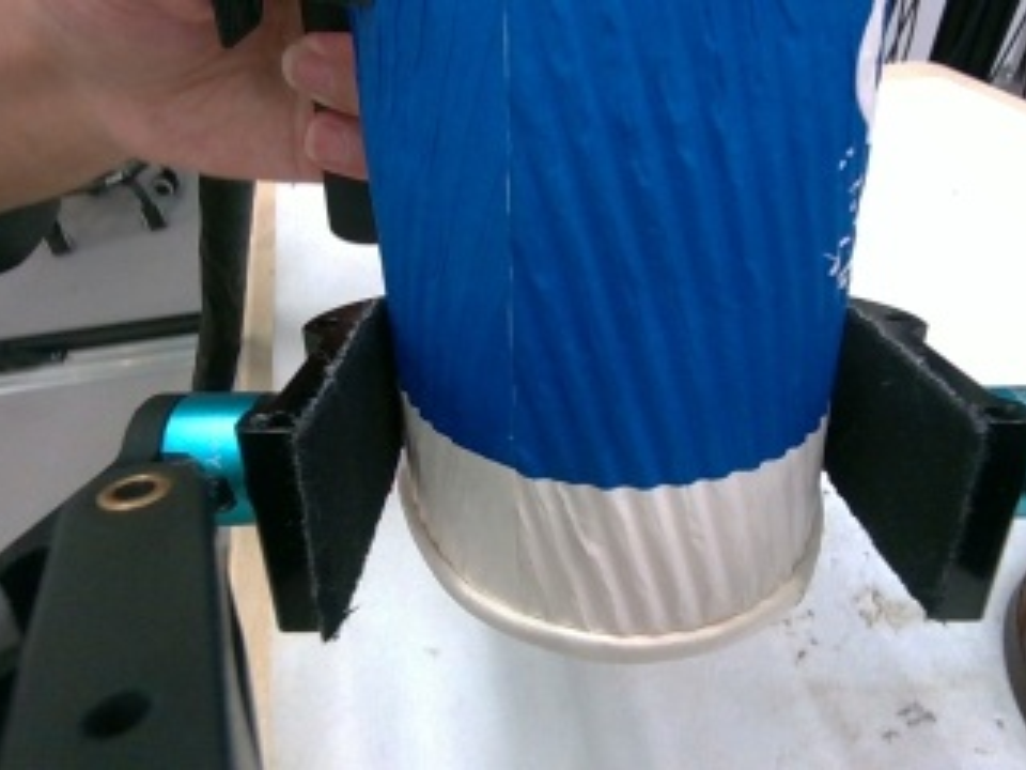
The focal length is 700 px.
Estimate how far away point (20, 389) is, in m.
1.353
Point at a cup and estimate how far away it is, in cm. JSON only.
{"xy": [610, 242], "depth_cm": 7.2}
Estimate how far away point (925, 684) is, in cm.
18.5
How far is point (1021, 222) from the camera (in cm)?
36.7
